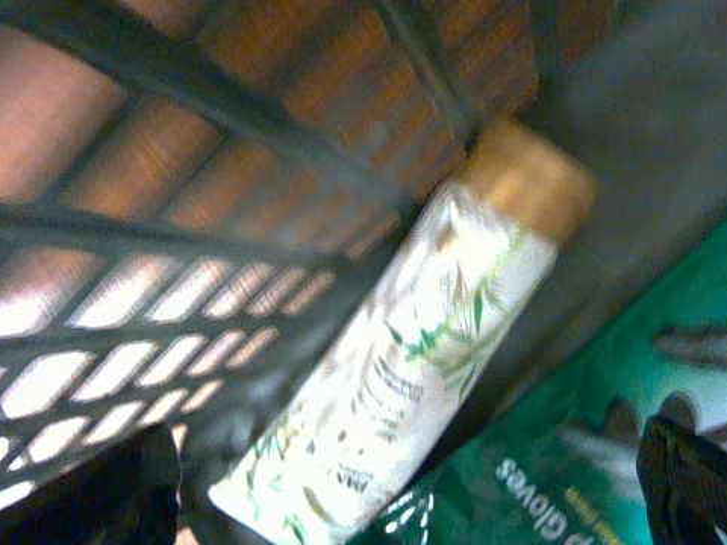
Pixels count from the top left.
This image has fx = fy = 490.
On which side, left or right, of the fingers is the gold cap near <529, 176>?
right
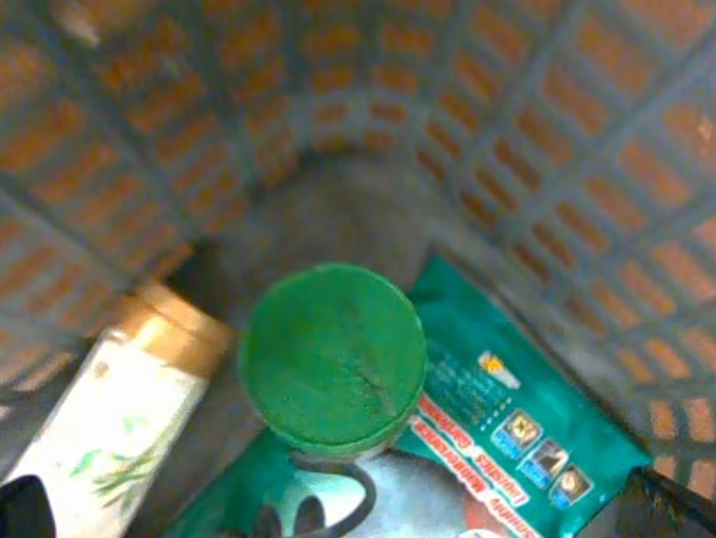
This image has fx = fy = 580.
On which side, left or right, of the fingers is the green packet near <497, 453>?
right
